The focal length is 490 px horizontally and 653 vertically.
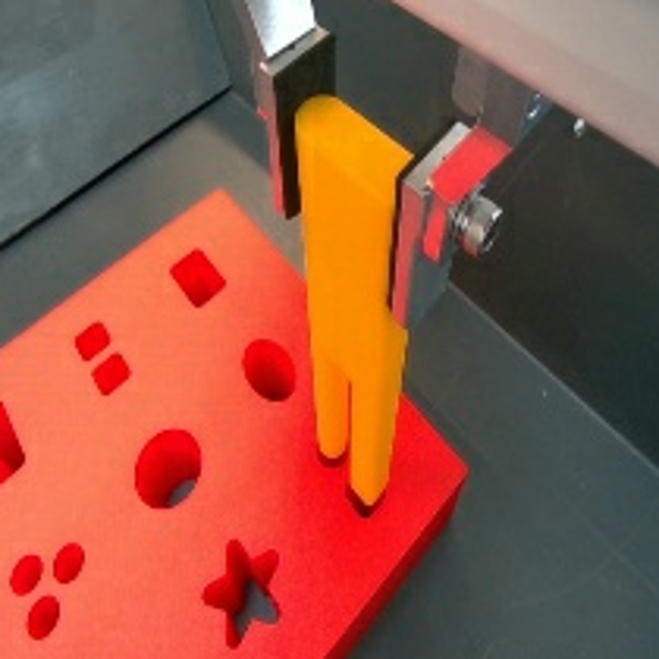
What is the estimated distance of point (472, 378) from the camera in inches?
13.20

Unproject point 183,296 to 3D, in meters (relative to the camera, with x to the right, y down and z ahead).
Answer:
(-0.092, -0.016, 0.309)

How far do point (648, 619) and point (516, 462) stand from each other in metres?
0.091

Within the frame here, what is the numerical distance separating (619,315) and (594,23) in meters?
0.269

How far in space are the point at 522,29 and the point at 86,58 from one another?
463 mm

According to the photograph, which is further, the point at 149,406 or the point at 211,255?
the point at 211,255

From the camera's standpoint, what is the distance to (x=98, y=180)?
0.436 meters

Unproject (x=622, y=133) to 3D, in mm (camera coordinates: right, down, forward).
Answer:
(40, -20, 66)

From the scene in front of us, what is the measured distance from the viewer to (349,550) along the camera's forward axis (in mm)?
235

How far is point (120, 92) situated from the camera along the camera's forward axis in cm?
44.6

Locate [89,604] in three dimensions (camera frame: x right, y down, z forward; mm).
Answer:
(-112, 96, 225)

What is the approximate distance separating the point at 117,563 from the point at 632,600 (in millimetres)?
274

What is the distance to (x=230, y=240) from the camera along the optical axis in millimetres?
330

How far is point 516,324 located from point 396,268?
25.1 centimetres

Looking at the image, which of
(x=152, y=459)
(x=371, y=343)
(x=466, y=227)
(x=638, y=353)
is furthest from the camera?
(x=638, y=353)

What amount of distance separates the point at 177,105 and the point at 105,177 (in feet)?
0.282

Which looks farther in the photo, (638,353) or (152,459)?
(638,353)

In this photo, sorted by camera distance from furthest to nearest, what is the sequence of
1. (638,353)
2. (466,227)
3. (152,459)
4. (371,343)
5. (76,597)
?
1. (638,353)
2. (152,459)
3. (76,597)
4. (371,343)
5. (466,227)

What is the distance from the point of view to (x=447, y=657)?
0.256m

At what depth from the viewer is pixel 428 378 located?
0.336m

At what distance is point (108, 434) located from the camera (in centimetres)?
26.6

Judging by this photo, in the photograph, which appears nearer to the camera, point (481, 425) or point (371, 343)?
point (371, 343)

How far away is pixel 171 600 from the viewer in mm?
226
